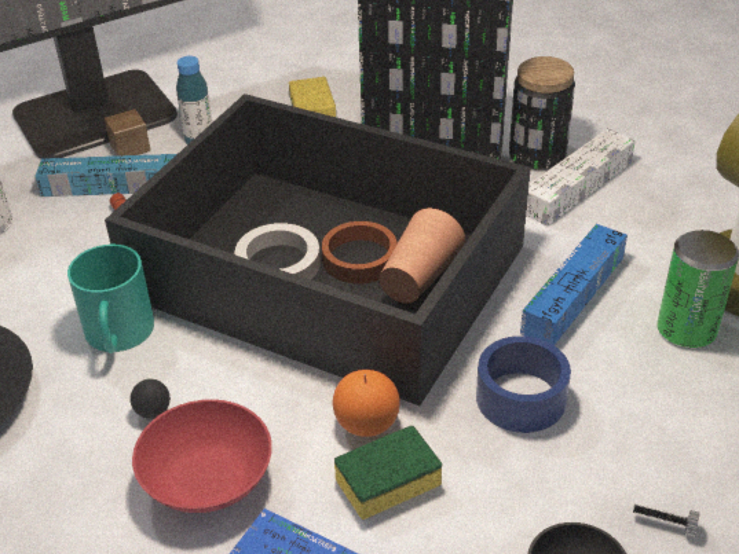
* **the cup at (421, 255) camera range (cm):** 122.4
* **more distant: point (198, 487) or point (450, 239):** point (450, 239)
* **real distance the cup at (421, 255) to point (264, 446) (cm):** 30.6
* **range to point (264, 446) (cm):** 105.6
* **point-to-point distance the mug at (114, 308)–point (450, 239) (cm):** 39.7
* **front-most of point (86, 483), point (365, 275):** point (86, 483)
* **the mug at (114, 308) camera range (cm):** 116.6
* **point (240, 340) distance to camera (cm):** 121.8
